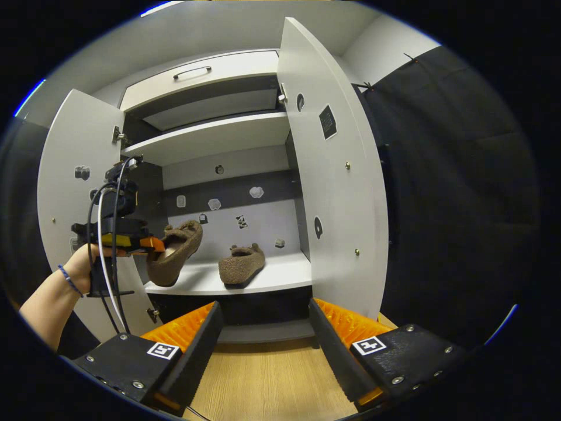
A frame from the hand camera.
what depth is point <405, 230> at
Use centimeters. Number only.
92.7

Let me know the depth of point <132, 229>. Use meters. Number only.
0.250

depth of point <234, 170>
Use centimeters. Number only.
73.6

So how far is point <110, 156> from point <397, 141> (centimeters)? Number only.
133.2

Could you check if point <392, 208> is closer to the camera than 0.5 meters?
nope

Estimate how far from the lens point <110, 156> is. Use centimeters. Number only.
32.1

